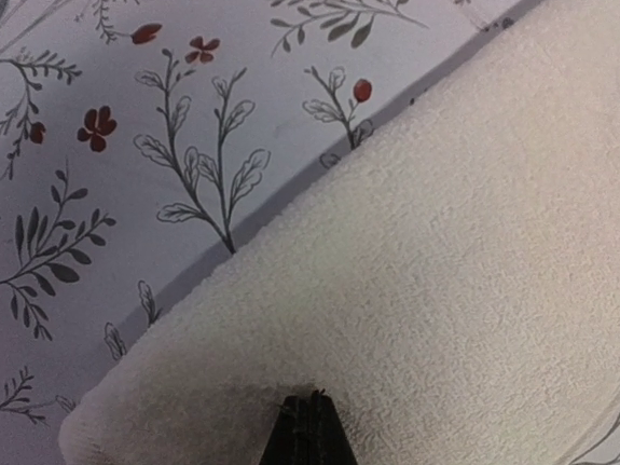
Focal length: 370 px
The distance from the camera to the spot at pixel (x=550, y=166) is 9.5 centimetres.
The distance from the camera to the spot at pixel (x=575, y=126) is 9.6 centimetres.
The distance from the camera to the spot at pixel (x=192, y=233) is 10.5 centimetres.
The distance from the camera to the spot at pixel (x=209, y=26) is 11.1 centimetres.
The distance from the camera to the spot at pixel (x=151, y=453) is 8.8 centimetres.
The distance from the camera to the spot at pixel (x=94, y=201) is 10.8 centimetres.
